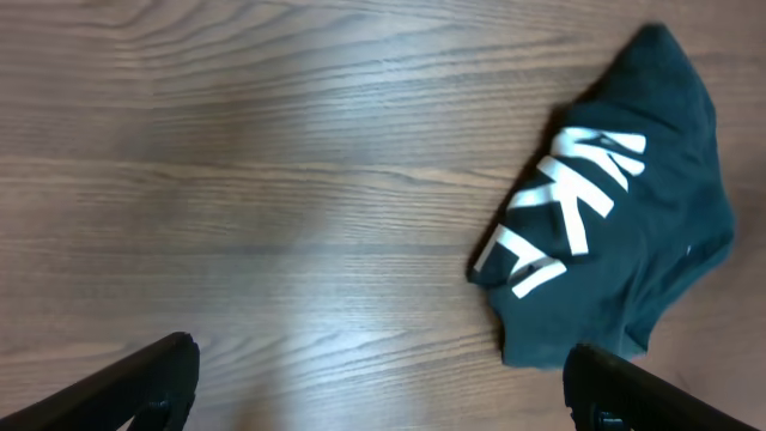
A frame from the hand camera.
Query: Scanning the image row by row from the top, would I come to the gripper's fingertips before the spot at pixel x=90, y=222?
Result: no
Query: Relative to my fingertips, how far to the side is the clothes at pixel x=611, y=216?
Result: right 18.9 centimetres
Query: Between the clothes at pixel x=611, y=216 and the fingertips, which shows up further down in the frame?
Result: the fingertips
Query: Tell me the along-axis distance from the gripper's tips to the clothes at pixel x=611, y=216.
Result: roughly 22.0 centimetres
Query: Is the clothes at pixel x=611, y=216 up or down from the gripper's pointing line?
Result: down
